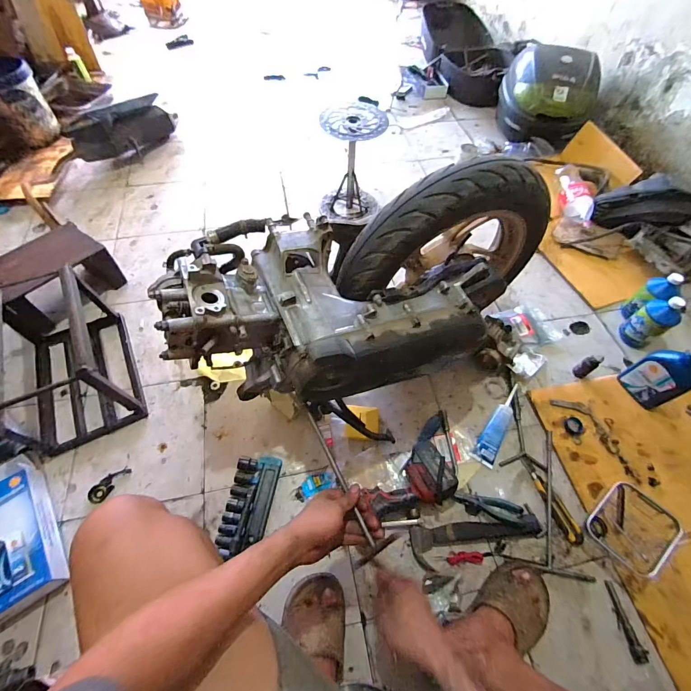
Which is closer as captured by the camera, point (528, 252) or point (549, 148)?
point (528, 252)

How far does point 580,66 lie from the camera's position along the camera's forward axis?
148.0 centimetres

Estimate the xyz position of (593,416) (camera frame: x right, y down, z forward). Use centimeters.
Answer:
(66.4, 19.1, 93.3)

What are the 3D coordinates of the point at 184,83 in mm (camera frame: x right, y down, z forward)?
(-956, -1557, 2067)

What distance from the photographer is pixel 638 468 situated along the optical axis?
0.900 meters

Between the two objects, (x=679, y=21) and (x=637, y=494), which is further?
(x=679, y=21)

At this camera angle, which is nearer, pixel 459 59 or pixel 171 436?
pixel 171 436

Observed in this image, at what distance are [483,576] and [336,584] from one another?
0.317 m

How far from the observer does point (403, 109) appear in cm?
193.7

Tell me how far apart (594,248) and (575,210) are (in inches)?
8.07

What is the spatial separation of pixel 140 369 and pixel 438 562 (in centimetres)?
90.7

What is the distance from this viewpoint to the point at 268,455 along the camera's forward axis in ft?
2.758

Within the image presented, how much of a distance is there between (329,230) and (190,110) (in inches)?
69.80

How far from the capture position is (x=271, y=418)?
0.909m

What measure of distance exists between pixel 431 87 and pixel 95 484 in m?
2.423

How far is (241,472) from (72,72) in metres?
2.554

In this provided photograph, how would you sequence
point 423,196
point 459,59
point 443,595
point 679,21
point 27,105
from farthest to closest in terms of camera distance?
point 459,59
point 27,105
point 679,21
point 443,595
point 423,196

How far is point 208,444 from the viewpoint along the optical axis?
34.28 inches

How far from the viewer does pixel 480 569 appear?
756 mm

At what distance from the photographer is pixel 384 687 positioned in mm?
645

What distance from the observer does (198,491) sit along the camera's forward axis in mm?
817

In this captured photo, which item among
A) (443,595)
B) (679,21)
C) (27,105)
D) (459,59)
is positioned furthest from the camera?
(459,59)

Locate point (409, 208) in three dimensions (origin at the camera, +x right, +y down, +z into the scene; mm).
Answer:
(110, -234, 597)
